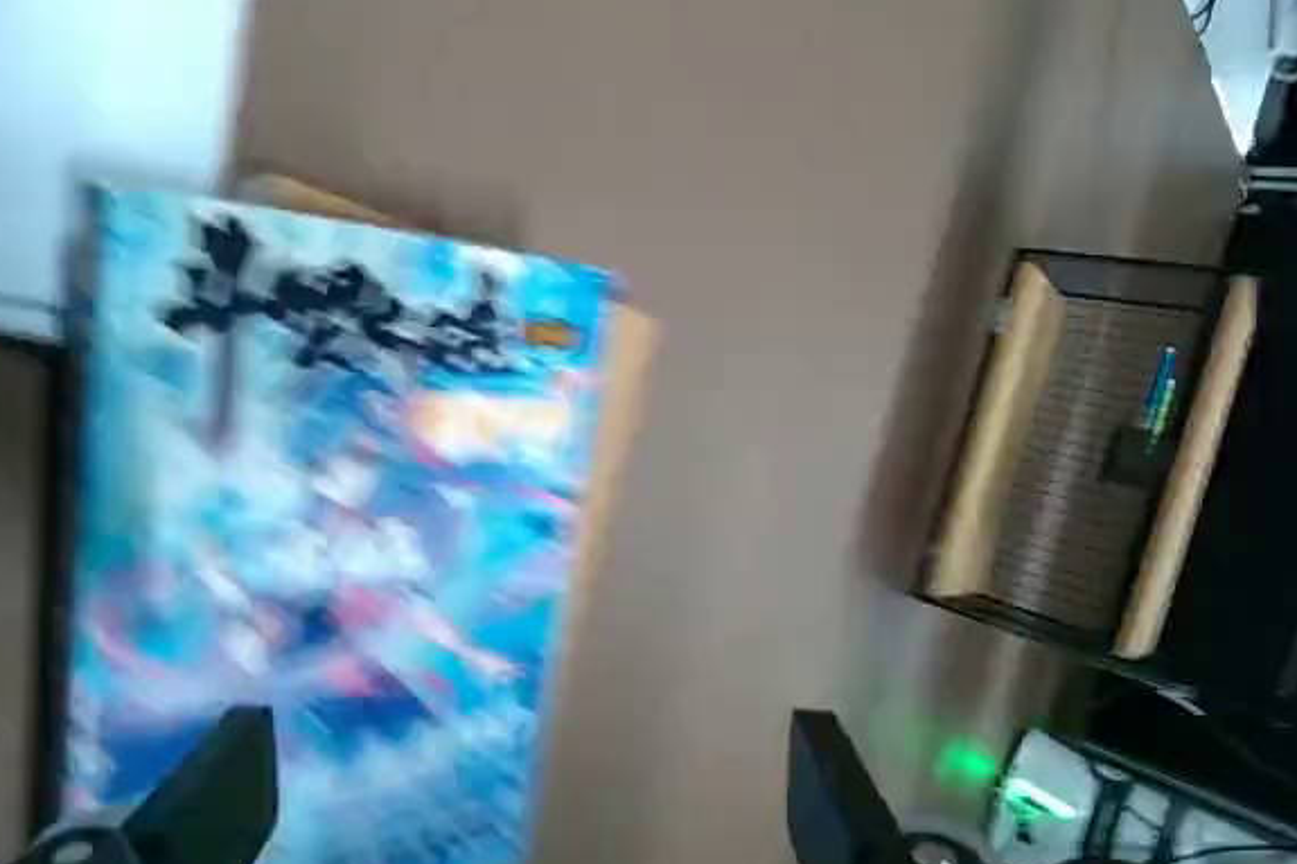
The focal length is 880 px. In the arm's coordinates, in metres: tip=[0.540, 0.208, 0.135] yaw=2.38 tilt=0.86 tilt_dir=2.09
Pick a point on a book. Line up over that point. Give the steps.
Book: at (334, 565)
Going straight down, the gripper lands at: (266, 554)
Gap right in the picture ≈ 0.018 m
Gap up in the picture ≈ -0.009 m
Picture right, in the arm's axes = (cos(yaw), sin(yaw)) = (cos(2.38), sin(2.38)) = (-0.724, 0.690)
Picture up, in the arm's axes = (-sin(yaw), cos(yaw)) = (-0.690, -0.724)
Move = gap right · picture right + gap up · picture up = 0.018 · (-0.724, 0.690) + (-0.009) · (-0.690, -0.724) = (-0.007, 0.019) m
Goal = tip + move = (0.540, 0.208) + (-0.007, 0.019) = (0.533, 0.227) m
Length of the move = √((-0.007)² + 0.019²) = 0.02025 m
Lined up before moving (within 0.02 m)? 0.02025 ≥ 0.02, so no
